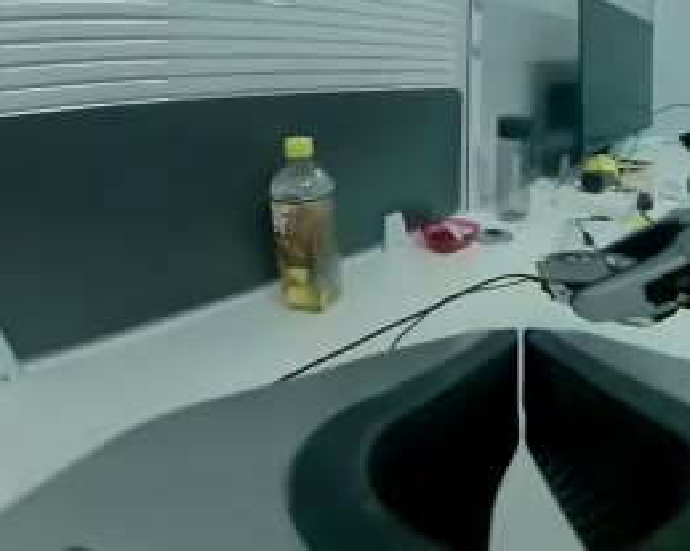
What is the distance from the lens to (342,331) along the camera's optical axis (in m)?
0.499

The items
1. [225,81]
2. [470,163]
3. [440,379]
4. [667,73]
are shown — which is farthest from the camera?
[667,73]

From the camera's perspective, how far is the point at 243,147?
0.491 m

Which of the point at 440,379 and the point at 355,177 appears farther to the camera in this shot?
the point at 355,177

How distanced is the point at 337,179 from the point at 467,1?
424mm

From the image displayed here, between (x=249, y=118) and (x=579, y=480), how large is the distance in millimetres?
486

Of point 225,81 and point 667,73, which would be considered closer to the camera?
point 225,81

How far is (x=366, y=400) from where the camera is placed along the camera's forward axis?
8.3 centimetres

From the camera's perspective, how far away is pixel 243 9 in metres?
0.451

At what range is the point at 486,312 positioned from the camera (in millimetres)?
489

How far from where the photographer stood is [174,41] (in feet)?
1.426

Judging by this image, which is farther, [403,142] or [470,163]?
[470,163]

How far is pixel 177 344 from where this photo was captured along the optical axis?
0.499 metres

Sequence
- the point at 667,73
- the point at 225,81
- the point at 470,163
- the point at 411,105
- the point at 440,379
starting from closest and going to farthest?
1. the point at 440,379
2. the point at 225,81
3. the point at 411,105
4. the point at 470,163
5. the point at 667,73

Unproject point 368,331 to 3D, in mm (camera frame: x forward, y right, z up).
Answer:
(493, 26, -64)

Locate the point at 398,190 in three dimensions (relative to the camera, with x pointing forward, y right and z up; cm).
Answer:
(64.5, 8.1, 13.3)

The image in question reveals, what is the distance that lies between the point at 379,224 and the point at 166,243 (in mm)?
305

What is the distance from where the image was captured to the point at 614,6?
0.652m

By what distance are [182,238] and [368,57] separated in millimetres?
360

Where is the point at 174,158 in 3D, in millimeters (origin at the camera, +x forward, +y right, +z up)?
(457, -194, 117)

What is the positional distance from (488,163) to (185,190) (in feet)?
1.892

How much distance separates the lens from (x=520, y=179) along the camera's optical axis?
68.1 centimetres

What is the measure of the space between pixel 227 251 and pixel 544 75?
0.791 meters
